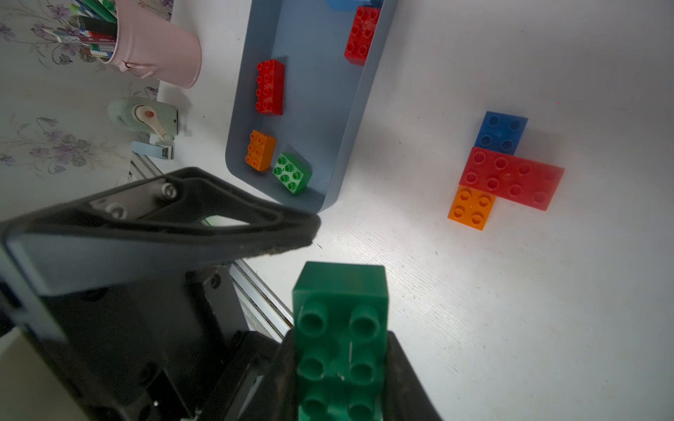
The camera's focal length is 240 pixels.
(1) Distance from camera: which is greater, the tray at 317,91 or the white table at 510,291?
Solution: The tray
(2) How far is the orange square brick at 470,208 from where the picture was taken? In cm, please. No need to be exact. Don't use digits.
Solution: Twenty-two centimetres
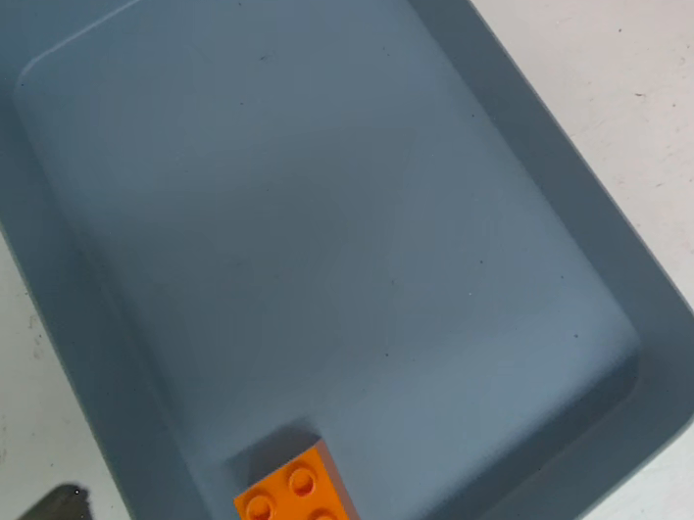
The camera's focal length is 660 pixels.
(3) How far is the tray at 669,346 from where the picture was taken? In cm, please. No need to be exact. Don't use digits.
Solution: Twenty-four centimetres
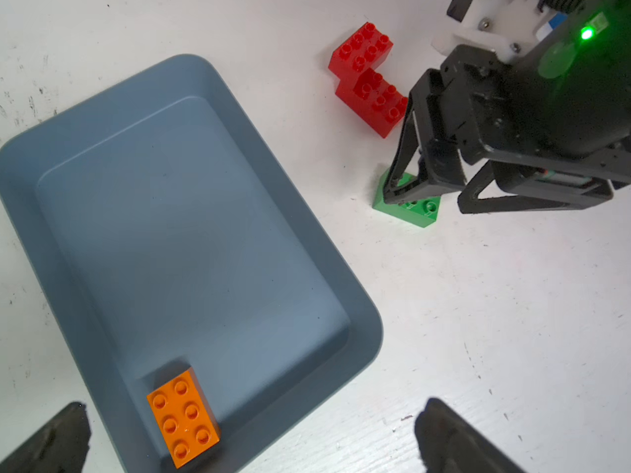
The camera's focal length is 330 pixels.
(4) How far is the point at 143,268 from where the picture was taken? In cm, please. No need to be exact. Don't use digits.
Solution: Twenty-five centimetres
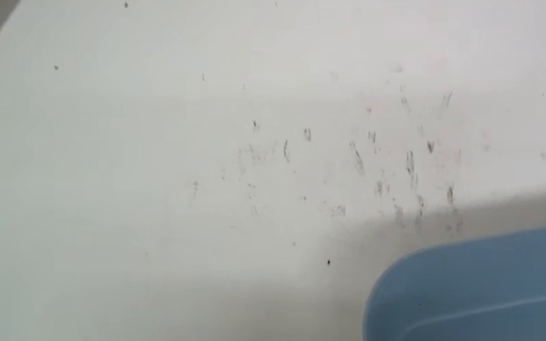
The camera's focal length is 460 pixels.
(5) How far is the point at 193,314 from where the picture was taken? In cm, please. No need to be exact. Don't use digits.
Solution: Twenty centimetres
